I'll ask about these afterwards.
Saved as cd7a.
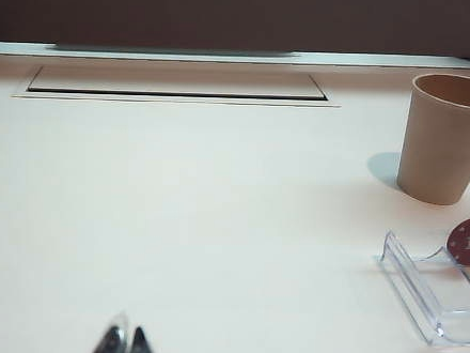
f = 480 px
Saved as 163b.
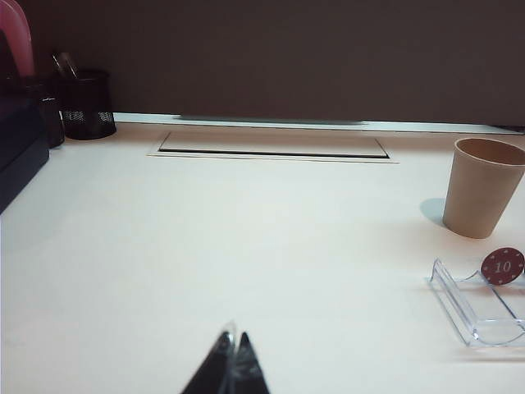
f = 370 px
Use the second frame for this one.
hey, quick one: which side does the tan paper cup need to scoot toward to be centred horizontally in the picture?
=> left
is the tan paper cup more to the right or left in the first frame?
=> right
